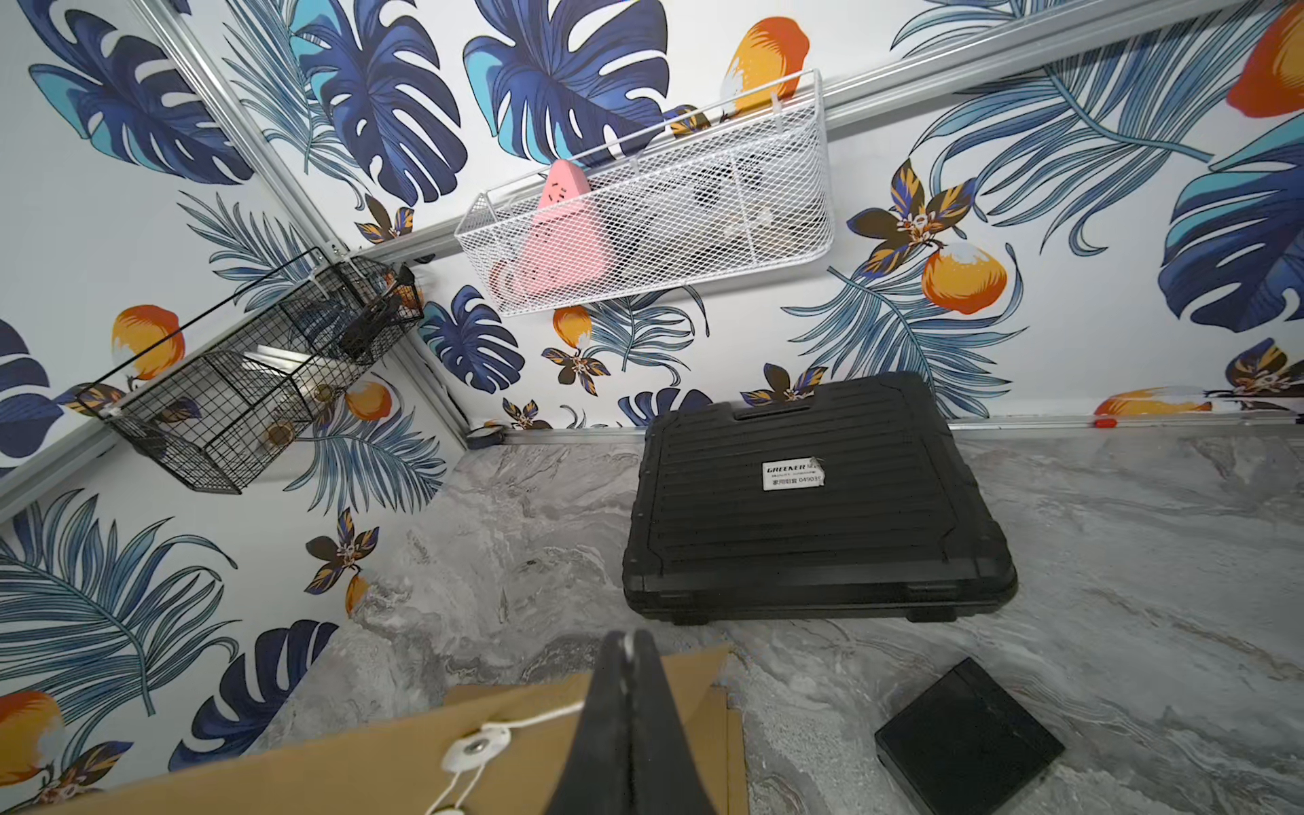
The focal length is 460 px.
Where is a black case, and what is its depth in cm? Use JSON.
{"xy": [885, 541], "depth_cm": 44.3}
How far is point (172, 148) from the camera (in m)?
0.61
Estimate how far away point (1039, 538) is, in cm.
46.8
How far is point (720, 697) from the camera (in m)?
0.46
